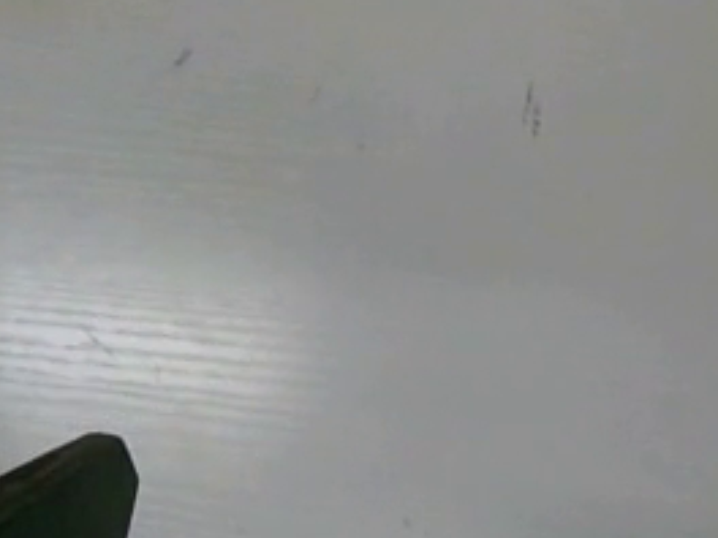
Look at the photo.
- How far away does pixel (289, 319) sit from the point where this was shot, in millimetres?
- About 350 mm.
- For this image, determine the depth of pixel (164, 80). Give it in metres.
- About 0.366 m.
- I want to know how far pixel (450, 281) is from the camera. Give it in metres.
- About 0.346 m.
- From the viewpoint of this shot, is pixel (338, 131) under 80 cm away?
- Yes.
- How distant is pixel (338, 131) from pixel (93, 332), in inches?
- About 4.1 in.
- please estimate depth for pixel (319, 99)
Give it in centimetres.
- About 35.9 cm.
